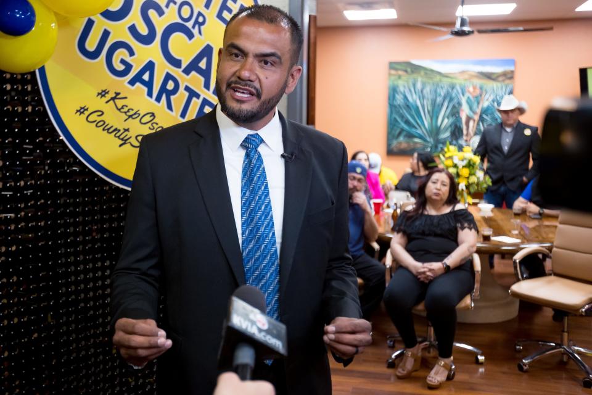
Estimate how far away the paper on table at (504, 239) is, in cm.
423.4
